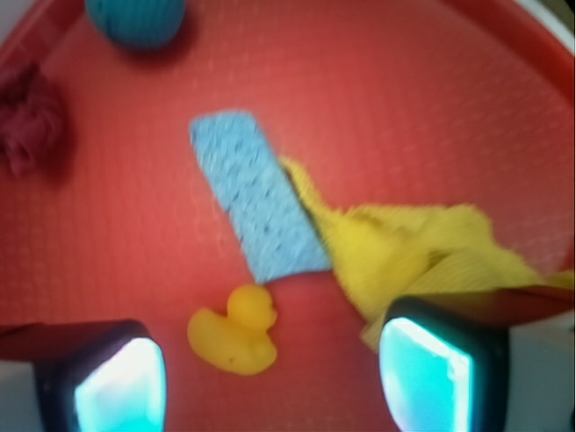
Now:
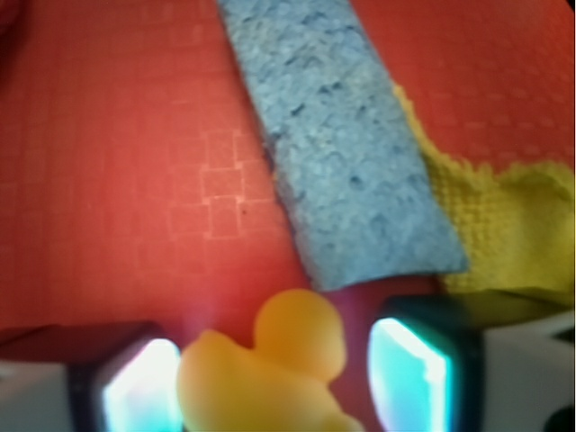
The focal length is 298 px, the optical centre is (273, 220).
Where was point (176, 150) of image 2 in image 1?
[179, 211]
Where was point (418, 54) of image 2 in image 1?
[319, 132]
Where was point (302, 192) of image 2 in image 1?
[241, 237]
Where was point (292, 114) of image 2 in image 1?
[233, 200]
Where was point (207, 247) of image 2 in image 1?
[203, 264]
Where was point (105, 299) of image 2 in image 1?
[149, 299]
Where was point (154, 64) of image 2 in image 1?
[159, 159]
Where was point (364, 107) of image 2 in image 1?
[268, 192]
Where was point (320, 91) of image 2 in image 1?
[246, 186]
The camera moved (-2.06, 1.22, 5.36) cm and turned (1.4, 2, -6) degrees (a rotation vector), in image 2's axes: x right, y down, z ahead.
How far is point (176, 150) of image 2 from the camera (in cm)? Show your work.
Same point in image 1: (179, 211)
Lens distortion: small
With the camera's turn undone = (179, 211) rotated by (-1.4, -2, 6) degrees = (169, 208)
Shift in y = 208 − 150 = 58 px
Pixels from centre = 208 − 220 = -12 px
Depth = (focal length × move down − pixels from centre × move ahead) / shift = (298 × 1.22 − (-12) × 5.36) / 58 = (363.56 − (-64.32)) / 58 = 427.88 / 58 = 7.4 cm
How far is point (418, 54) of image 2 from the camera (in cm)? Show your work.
Same point in image 1: (319, 132)
Lens distortion: too large to triangulate
Depth by eye ≈ 7.9 cm
